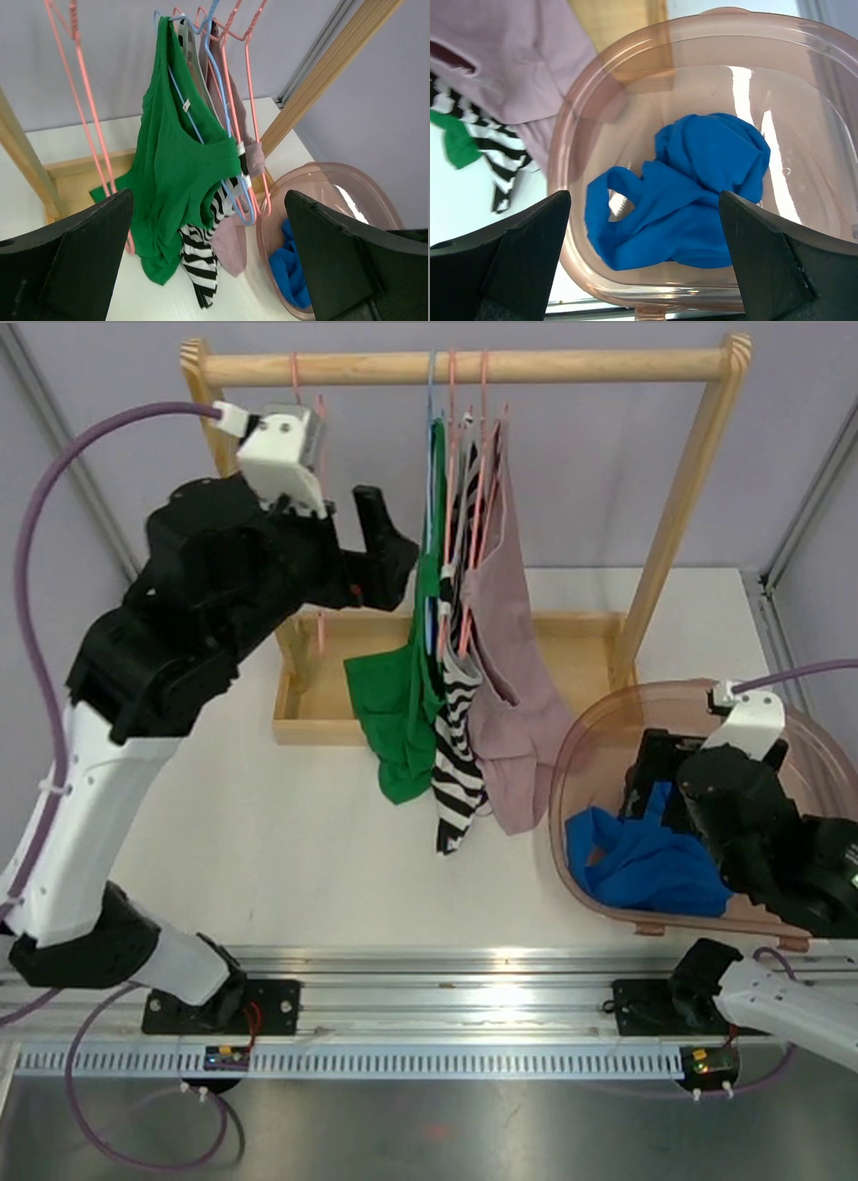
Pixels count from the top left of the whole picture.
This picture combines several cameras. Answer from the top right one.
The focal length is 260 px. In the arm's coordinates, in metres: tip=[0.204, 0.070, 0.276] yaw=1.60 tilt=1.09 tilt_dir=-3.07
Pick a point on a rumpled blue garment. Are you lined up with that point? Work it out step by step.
Rumpled blue garment: at (698, 193)
Where the gripper would land if lowered vertically: (655, 211)
Offset right in the image ~ 0.055 m
Offset up in the image ~ 0.022 m
Image right, in the arm's axes = (cos(yaw), sin(yaw)) = (cos(1.60), sin(1.60)) = (-0.029, 1.000)
Image up, in the arm's axes = (-sin(yaw), cos(yaw)) = (-1.000, -0.029)
Move = offset right * image right + offset up * image up = 0.055 * (-0.029, 1.000) + 0.022 * (-1.000, -0.029) = (-0.024, 0.054) m
New position = tip + move = (0.204, 0.070) + (-0.024, 0.054) = (0.180, 0.124) m
Distance to move = sqrt((-0.024)**2 + 0.054**2) = 0.059 m
Lined up (within 0.02 m)? 0.059 >= 0.02, so no
